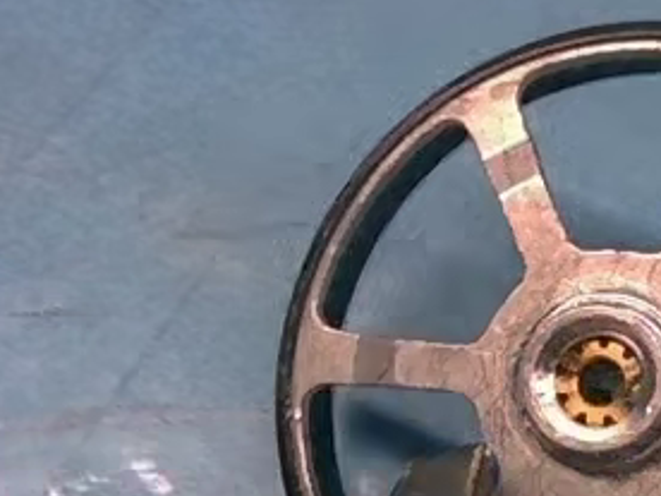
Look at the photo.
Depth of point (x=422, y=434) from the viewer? Roughly 13.6 centimetres
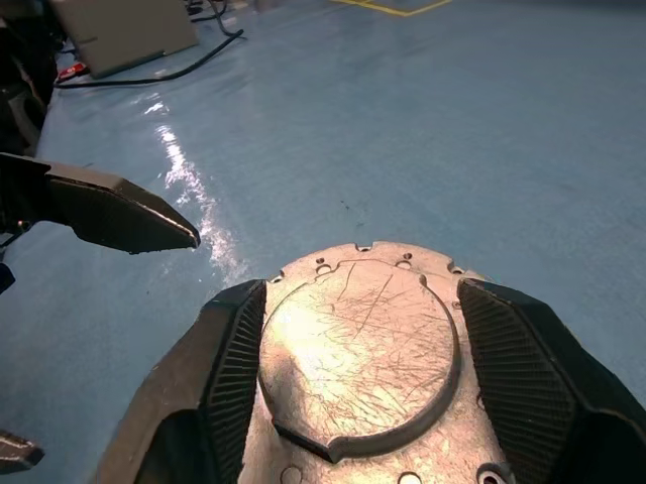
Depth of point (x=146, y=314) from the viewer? Roughly 19.6 centimetres
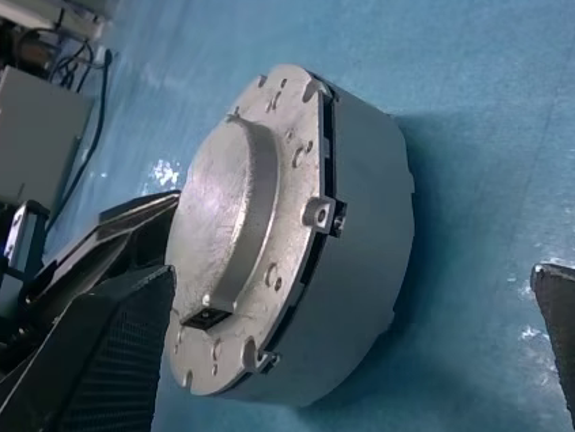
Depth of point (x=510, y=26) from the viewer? Roughly 13.7 centimetres
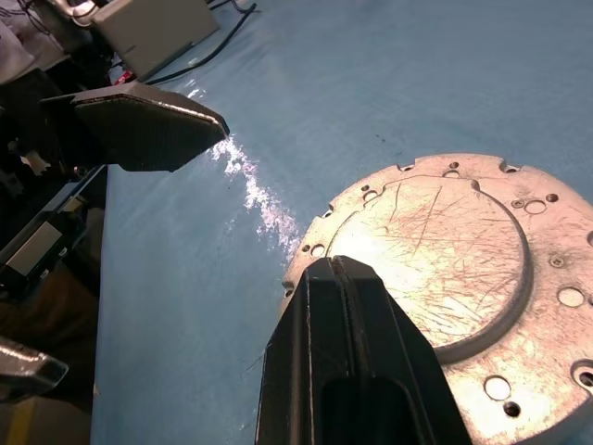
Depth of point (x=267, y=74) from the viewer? Roughly 37.2 centimetres
